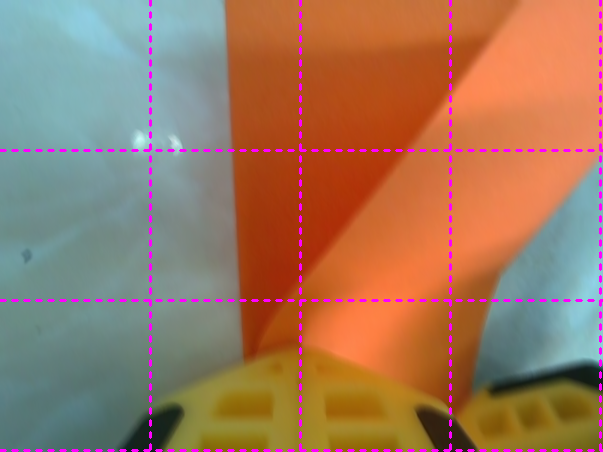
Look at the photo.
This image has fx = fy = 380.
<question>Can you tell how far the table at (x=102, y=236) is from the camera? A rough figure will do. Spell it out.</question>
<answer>Sixty-three millimetres</answer>
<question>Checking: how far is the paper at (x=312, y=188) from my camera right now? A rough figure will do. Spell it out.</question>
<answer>Eighty-four millimetres</answer>
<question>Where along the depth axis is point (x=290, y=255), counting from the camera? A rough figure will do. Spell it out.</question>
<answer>Eighty-five millimetres</answer>
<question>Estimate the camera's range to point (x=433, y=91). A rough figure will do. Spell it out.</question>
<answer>Ninety-eight millimetres</answer>
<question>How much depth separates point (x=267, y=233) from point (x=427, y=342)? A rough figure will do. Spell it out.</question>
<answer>Forty-three millimetres</answer>
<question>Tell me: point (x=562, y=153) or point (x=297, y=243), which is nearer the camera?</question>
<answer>Point (x=297, y=243)</answer>
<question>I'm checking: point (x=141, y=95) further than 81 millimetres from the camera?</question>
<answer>Nope</answer>
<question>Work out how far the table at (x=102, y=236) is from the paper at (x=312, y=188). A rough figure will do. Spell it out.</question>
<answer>Forty-three millimetres</answer>
